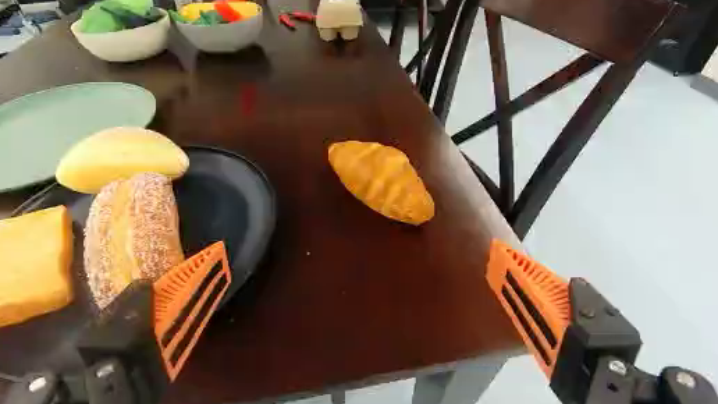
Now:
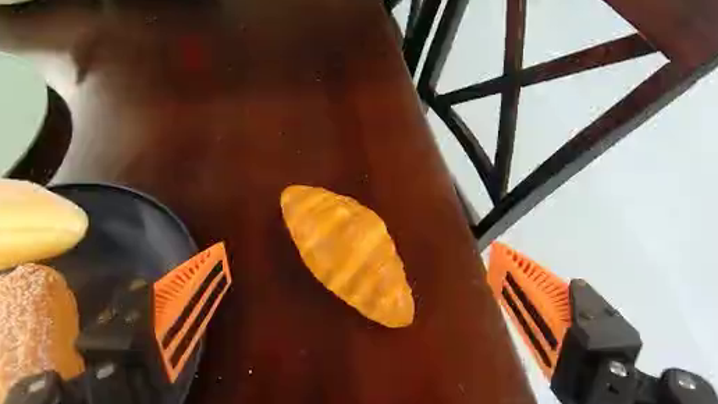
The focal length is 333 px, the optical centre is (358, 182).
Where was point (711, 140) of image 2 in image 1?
[716, 196]
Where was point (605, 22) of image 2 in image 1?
hidden
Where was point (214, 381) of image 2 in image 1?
[278, 260]
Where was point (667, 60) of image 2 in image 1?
[611, 63]
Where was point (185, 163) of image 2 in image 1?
[253, 142]
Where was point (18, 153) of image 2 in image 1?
hidden
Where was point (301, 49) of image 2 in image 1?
[336, 82]
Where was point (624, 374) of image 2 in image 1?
on the gripper
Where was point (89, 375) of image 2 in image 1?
on the gripper
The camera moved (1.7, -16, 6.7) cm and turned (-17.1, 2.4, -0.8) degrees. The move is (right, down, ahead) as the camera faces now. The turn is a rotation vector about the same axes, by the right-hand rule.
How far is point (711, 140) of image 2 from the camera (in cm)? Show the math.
Match in image 1: (716, 196)
Lens distortion: too large to triangulate
Depth by eye ≈ 131.3 cm
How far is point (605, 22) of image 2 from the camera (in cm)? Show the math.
Match in image 1: hidden, so can't triangulate
Depth by eye ≈ 167.8 cm
